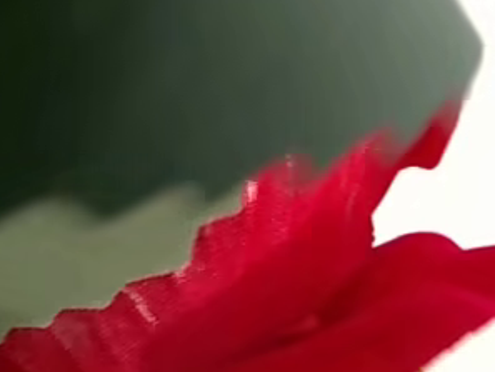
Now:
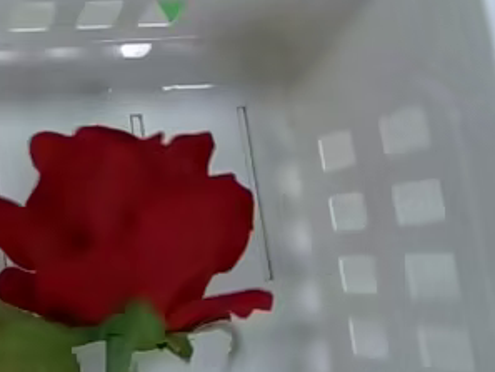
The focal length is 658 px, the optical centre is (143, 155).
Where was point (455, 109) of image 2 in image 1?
out of view
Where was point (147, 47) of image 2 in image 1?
out of view
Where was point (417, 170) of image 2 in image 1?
out of view
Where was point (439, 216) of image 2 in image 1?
out of view
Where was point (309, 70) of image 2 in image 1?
out of view
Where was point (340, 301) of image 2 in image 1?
out of view
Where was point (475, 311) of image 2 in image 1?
out of view
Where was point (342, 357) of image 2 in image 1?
out of view
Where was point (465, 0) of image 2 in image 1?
out of view
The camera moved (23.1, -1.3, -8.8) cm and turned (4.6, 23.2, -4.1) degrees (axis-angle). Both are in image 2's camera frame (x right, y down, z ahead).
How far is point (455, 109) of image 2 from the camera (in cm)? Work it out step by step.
Match in image 1: out of view, so can't triangulate
Depth ≈ 20.2 cm
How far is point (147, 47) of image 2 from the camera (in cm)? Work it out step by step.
Match in image 1: out of view, so can't triangulate
Depth ≈ 26.6 cm
